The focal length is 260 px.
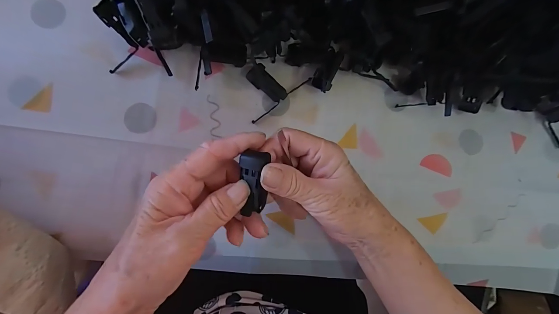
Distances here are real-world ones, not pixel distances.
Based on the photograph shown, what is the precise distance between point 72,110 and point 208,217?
0.662 ft

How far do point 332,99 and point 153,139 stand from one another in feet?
0.66

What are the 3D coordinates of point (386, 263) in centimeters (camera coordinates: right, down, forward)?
(9.1, 9.1, 22.2)

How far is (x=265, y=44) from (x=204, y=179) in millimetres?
140

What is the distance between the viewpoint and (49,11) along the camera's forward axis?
26.7 centimetres

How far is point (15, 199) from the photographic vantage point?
0.805 ft

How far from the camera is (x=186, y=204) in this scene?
0.18 meters

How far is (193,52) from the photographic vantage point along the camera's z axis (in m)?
0.28

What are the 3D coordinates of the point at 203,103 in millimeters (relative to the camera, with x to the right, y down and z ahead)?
(-82, -58, 283)

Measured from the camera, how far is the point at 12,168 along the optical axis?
245 mm

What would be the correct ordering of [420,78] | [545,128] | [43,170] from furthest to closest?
[545,128] > [420,78] > [43,170]

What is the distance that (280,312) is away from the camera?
32.5 cm

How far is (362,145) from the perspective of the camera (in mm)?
301

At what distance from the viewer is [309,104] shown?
0.30 meters

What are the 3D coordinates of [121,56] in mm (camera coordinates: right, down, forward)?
(-162, -103, 269)

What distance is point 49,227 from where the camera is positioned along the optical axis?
0.24 metres

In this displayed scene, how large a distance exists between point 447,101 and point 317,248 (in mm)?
227

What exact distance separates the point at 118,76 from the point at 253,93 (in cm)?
14.1

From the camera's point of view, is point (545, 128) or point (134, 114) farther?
point (545, 128)

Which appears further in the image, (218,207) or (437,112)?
(437,112)

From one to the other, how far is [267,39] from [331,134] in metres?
0.12

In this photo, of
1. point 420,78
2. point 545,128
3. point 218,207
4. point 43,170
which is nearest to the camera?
point 218,207
